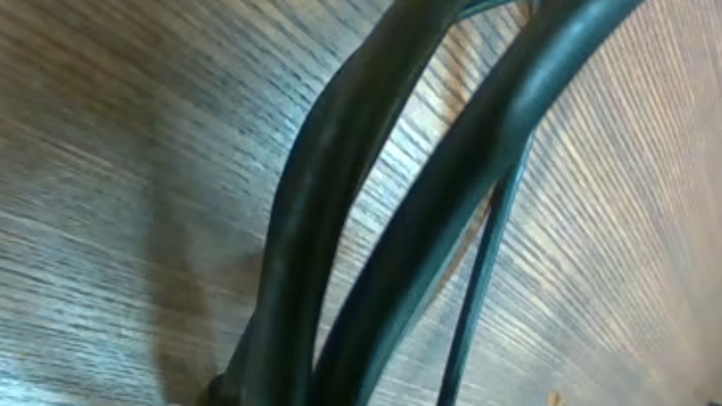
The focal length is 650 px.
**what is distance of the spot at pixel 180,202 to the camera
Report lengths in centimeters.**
12.2 cm

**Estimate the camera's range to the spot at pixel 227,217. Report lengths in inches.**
5.2 in

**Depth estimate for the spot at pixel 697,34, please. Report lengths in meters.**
0.225 m

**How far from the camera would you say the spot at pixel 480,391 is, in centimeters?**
26.8 cm

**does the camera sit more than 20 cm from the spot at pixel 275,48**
no

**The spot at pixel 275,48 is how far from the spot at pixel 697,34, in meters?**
0.166 m

